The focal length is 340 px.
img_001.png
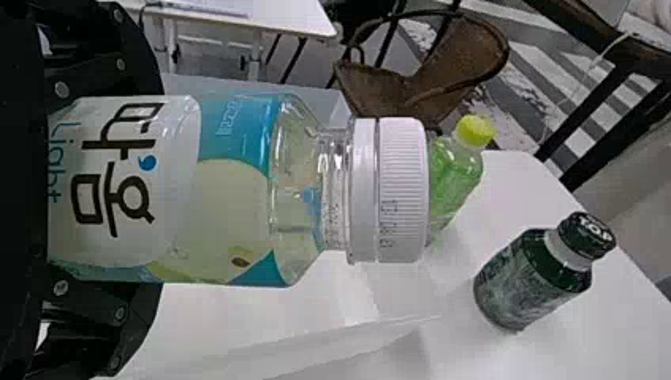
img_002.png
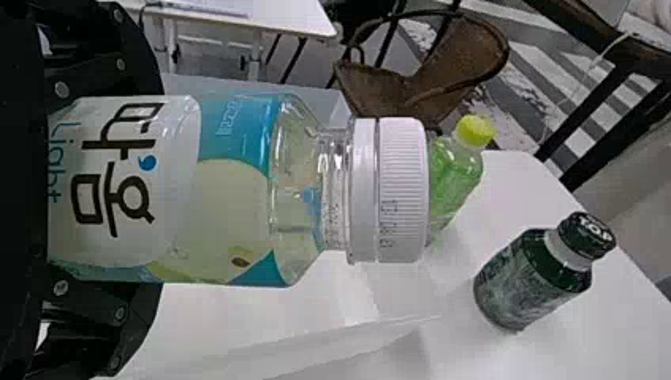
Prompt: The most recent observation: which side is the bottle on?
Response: right

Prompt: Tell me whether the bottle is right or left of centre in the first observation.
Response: right

